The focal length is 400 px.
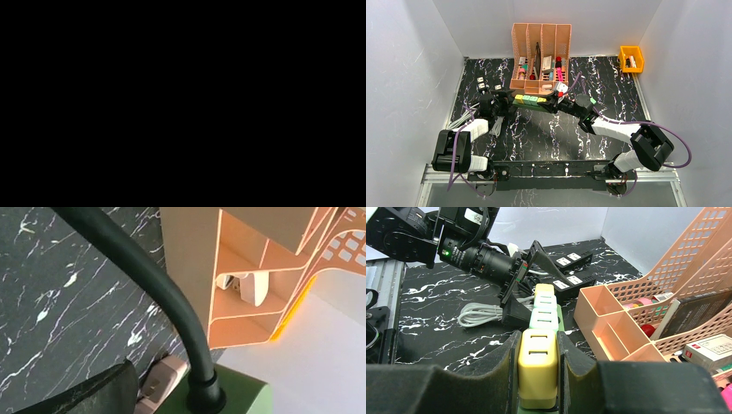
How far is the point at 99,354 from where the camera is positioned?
0.302 metres

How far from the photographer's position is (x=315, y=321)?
93.0 centimetres

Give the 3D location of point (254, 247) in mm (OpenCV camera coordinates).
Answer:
(49, -43, 270)

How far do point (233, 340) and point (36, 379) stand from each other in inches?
9.14

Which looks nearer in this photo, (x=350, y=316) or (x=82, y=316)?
(x=82, y=316)

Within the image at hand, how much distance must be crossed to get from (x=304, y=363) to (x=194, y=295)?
65.2 cm

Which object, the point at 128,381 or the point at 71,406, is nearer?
the point at 71,406

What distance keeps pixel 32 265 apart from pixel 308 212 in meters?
0.120

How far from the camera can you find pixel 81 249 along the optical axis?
0.685ft

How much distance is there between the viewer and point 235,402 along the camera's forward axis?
0.121m

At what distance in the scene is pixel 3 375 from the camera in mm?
216

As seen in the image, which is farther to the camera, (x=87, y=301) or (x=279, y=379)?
(x=279, y=379)

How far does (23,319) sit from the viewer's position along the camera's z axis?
0.202 metres

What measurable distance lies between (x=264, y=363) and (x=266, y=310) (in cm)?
57.3

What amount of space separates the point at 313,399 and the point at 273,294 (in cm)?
59.2

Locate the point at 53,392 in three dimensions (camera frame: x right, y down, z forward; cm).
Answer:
(-8.0, 5.2, 27.4)

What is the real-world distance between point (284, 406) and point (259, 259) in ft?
2.186

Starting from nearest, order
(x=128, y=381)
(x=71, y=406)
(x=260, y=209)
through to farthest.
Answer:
(x=71, y=406) → (x=128, y=381) → (x=260, y=209)

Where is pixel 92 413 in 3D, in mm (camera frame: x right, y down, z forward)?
(-24, 28, 116)

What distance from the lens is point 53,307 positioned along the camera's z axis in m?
0.218

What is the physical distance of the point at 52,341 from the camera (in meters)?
0.237

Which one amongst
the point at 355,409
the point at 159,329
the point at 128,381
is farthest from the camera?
the point at 355,409

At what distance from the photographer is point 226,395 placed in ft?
0.401
